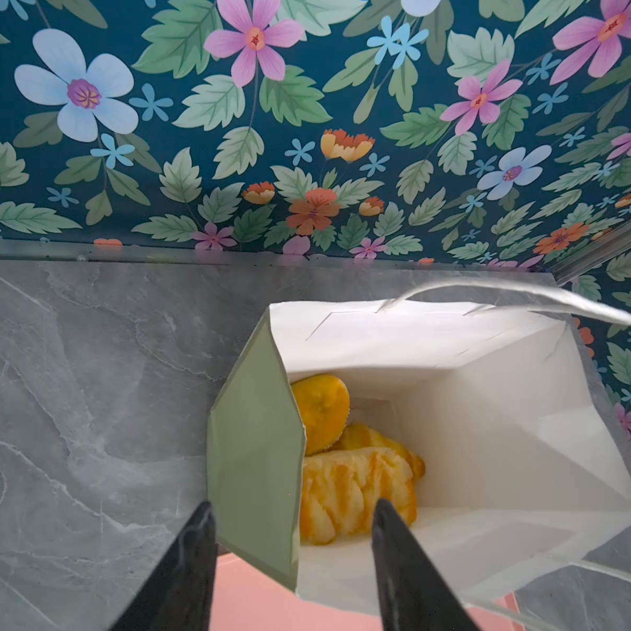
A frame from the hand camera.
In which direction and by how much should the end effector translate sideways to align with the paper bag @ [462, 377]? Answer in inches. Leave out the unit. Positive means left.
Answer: -6
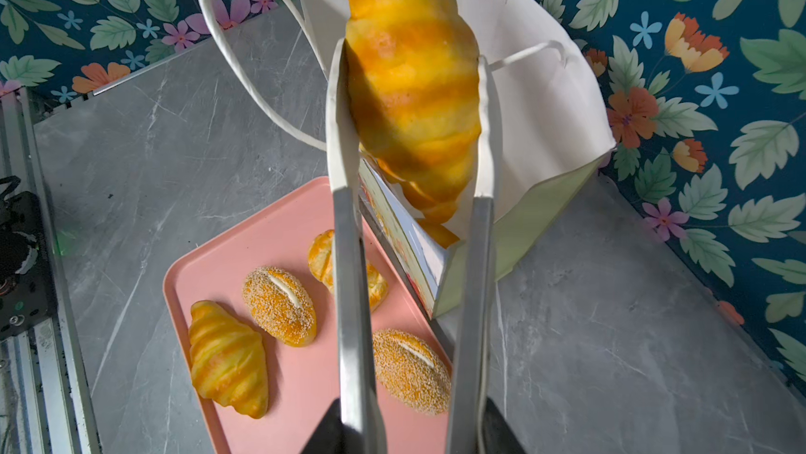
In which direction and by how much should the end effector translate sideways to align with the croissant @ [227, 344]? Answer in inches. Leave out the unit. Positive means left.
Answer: 8
